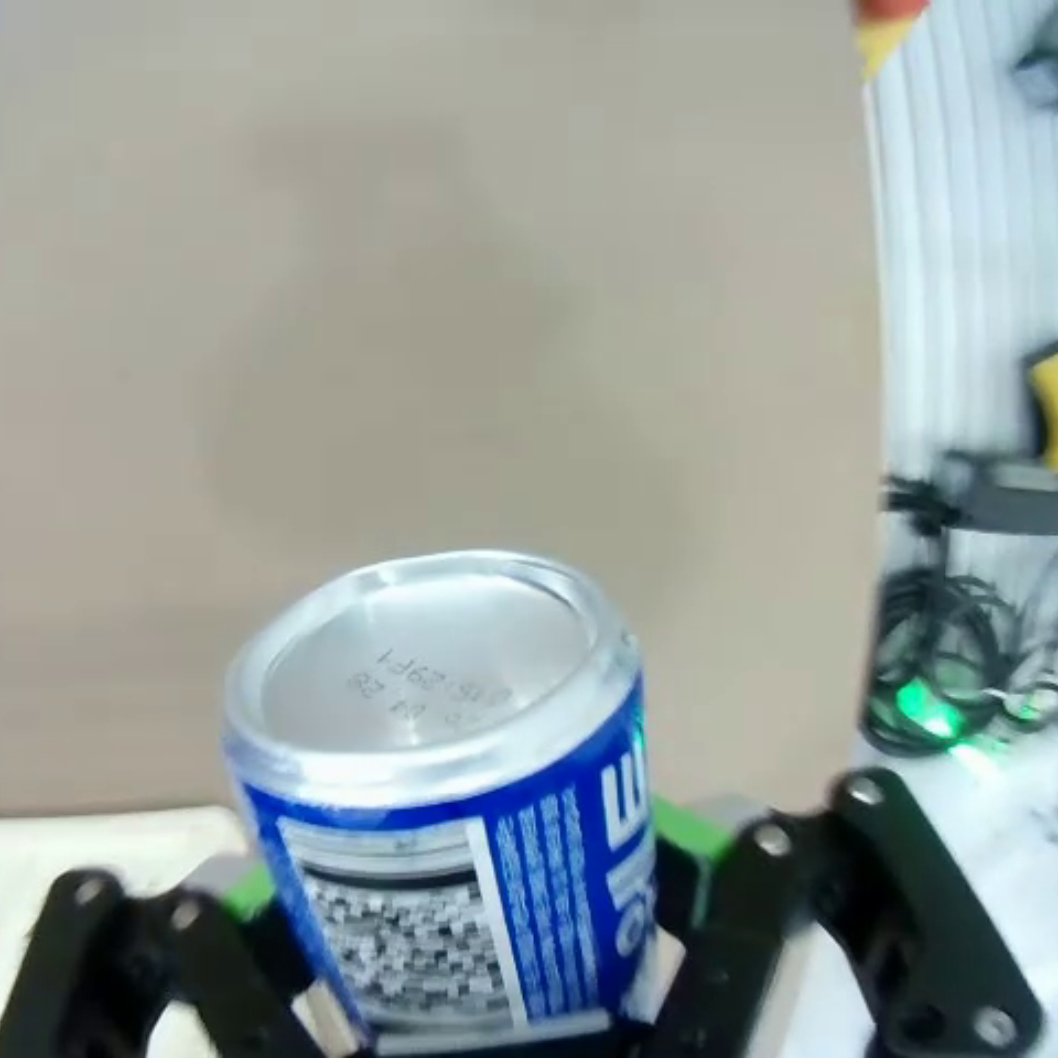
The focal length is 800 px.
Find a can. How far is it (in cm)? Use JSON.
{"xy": [435, 737], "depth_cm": 8.6}
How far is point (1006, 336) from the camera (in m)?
0.455
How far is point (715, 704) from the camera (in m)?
0.381
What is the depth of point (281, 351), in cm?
31.2
